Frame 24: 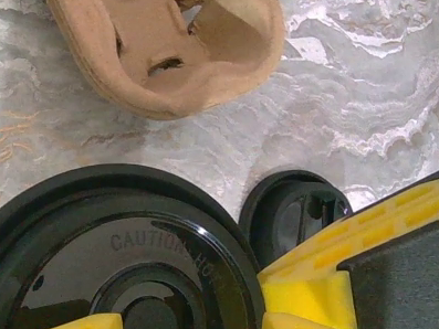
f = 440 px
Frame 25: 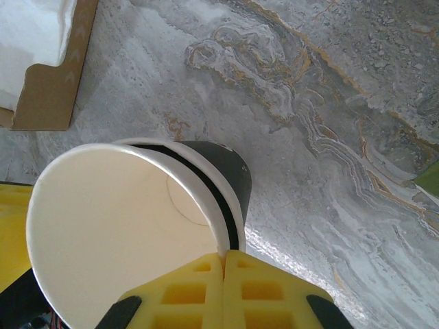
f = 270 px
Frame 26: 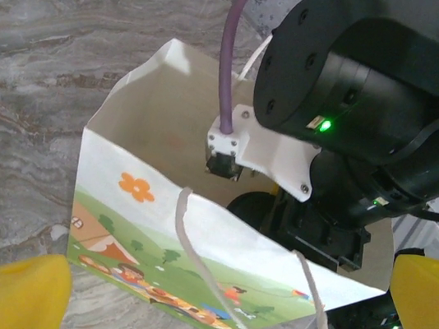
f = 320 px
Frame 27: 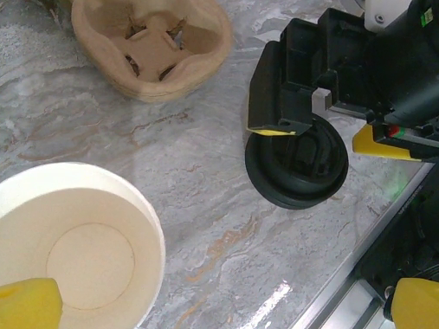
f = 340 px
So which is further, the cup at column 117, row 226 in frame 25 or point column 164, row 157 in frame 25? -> the cup at column 117, row 226 in frame 25
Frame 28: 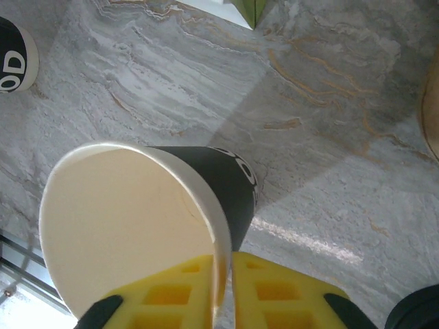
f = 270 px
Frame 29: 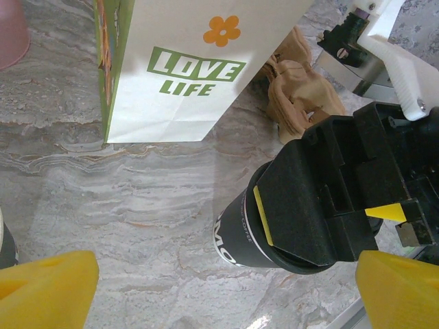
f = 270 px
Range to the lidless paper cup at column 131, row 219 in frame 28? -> 5.9 in
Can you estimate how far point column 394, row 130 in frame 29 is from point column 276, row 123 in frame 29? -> 11.0 in
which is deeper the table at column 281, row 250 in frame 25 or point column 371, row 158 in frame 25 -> the table at column 281, row 250 in frame 25
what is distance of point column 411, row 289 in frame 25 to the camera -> 7.6 in
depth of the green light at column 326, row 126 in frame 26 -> 4.9 in
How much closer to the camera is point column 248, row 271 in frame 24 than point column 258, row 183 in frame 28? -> 3.0 in
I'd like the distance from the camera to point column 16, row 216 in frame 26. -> 15.1 in
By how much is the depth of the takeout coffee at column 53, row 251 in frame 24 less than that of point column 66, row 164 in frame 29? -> 6.0 in
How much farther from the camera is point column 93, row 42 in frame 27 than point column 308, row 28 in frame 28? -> 3.0 in
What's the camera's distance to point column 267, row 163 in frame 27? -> 11.3 in
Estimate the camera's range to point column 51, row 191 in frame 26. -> 16.2 in
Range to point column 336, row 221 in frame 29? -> 4.7 in
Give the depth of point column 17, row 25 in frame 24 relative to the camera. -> 8.4 in
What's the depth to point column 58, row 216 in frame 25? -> 4.6 in
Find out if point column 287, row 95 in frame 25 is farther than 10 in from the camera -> nope
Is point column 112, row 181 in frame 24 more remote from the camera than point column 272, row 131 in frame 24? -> nope
